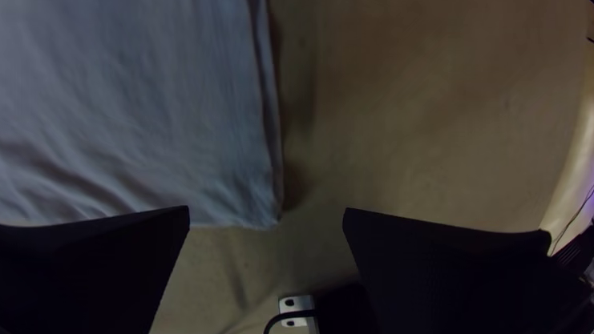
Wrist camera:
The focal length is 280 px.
The range from the camera to the cloth at pixel (229, 179) is 143 millimetres.
Measured from the camera, the farther of pixel (338, 204) and pixel (210, 48) is pixel (338, 204).
In the depth comparison of pixel (115, 122) and pixel (357, 181), the closer one is pixel (115, 122).
Of pixel (138, 58) and pixel (203, 235), the one nearer the lens is pixel (138, 58).
